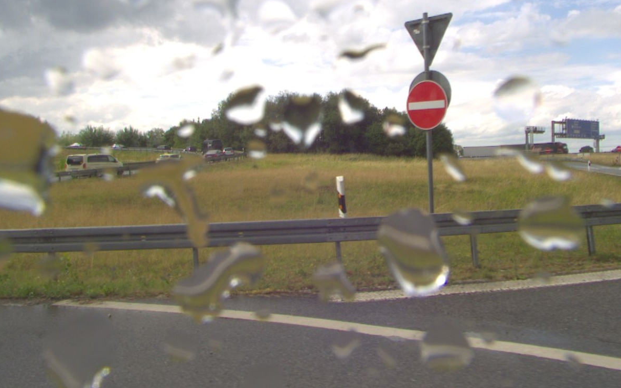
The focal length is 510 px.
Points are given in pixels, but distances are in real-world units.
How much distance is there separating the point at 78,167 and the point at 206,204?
58.0 feet

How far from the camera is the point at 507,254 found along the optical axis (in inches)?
353

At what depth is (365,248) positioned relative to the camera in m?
10.1

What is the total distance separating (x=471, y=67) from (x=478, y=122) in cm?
81

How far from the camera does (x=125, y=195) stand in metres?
28.5

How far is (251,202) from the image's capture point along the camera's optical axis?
27219mm

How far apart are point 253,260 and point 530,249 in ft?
16.3

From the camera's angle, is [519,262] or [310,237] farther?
[519,262]

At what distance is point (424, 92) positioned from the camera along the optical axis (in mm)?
8035

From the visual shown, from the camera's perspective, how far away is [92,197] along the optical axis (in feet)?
87.8

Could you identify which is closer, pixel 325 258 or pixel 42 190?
pixel 325 258

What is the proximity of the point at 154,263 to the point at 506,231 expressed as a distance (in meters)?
5.97

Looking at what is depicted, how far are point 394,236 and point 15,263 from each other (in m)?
7.17

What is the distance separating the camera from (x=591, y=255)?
7.91 meters

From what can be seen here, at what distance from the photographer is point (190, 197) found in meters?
28.8

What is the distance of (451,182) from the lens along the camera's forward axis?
3193cm

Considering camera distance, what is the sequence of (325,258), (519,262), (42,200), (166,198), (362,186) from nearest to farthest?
(519,262) < (325,258) < (42,200) < (166,198) < (362,186)

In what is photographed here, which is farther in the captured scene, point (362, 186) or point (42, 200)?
point (362, 186)

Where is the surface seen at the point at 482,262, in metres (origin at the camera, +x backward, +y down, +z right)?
(-7.76, 0.98, 2.57)

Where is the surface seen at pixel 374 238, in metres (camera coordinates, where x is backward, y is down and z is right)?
(-7.09, 0.58, 0.88)

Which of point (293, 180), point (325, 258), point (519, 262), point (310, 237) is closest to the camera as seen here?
point (310, 237)

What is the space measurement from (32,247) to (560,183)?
2793 cm

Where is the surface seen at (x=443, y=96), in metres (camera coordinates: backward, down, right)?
(-7.83, -1.44, 2.04)
